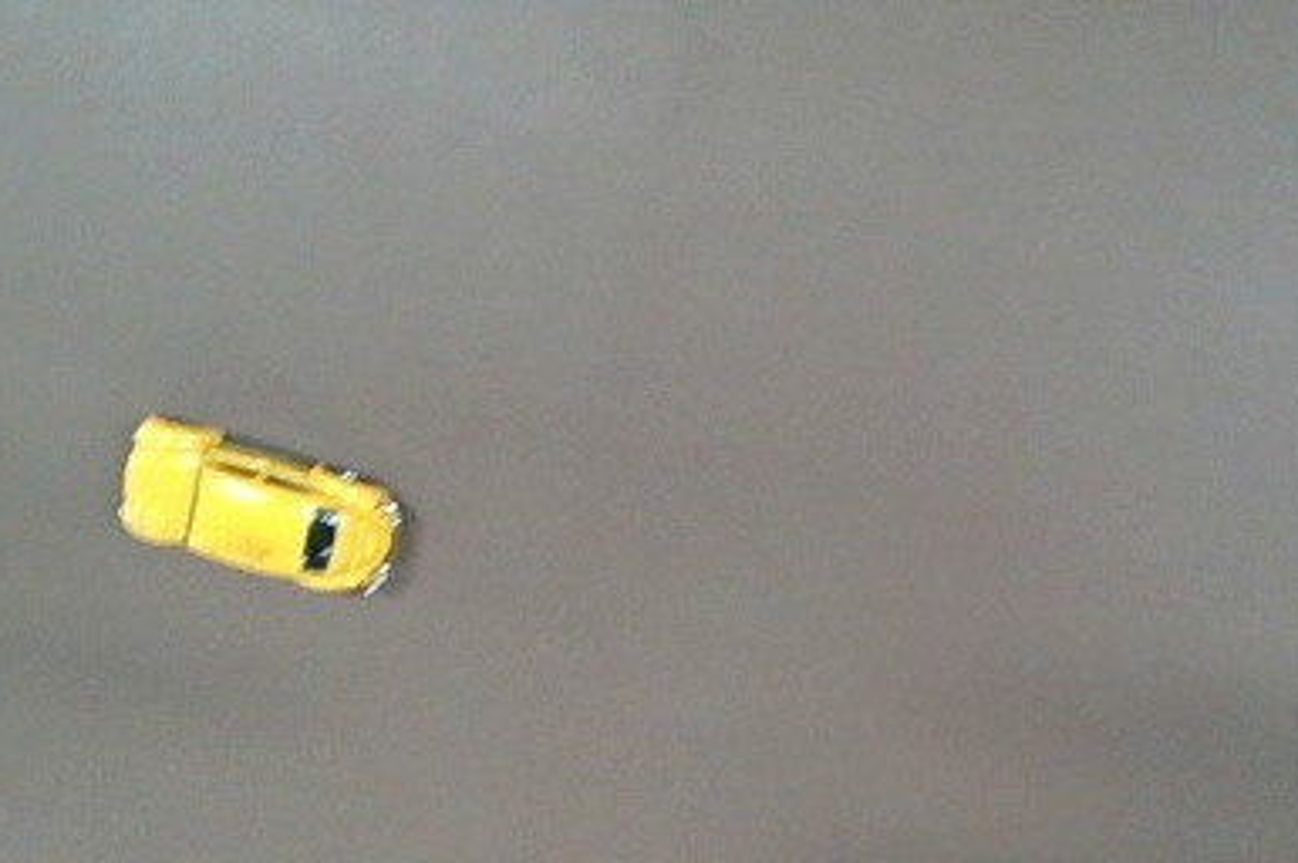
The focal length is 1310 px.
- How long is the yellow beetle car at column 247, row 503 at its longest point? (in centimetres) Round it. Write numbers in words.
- Ten centimetres
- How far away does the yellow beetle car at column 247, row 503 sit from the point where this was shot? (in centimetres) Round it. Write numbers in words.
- Forty-nine centimetres
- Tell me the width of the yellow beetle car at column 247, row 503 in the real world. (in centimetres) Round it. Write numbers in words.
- Five centimetres
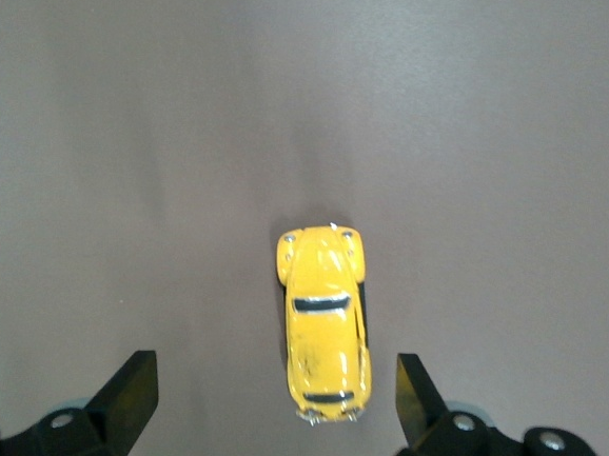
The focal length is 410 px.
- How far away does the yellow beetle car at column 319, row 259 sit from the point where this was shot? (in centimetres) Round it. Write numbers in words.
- Twenty centimetres
